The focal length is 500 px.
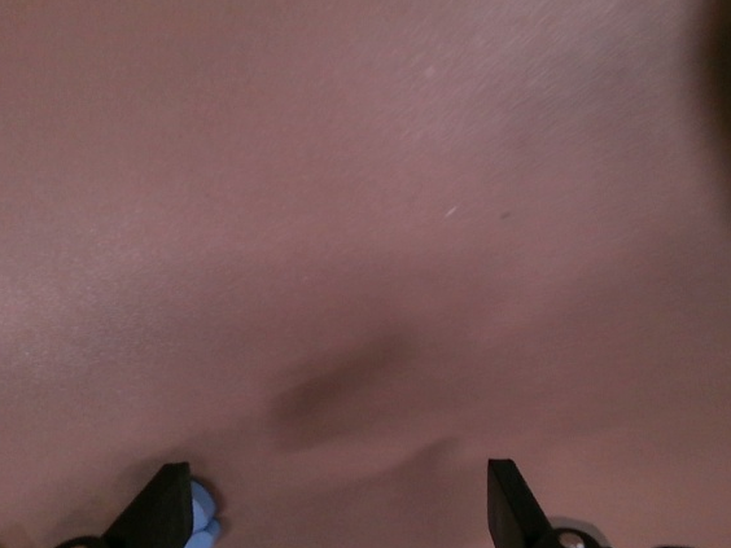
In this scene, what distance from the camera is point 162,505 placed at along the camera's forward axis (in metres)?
0.13

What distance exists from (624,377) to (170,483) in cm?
15.0

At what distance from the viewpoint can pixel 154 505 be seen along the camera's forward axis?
12.4cm

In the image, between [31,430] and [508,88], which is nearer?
[508,88]

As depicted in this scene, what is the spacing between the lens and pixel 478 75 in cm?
16.1

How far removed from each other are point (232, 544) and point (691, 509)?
17.0cm

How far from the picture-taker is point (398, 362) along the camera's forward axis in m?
0.17

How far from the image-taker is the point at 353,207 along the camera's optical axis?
0.551 feet

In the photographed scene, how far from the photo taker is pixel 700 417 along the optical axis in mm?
173

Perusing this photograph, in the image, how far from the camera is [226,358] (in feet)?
0.58

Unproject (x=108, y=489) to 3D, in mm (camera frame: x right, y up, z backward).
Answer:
(-96, -80, -185)

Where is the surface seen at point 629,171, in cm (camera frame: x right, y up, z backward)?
(8.6, 3.3, -16.3)

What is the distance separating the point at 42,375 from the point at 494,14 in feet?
0.65

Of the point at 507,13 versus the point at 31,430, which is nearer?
the point at 507,13

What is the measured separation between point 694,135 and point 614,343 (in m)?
0.07

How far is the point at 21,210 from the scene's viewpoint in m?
0.17

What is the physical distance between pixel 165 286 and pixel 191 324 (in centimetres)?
1.6

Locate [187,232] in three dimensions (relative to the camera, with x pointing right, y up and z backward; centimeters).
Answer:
(-6.0, 1.4, -17.1)

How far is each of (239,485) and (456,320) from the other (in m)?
0.10

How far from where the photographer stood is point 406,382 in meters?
0.17

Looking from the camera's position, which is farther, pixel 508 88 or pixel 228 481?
pixel 228 481
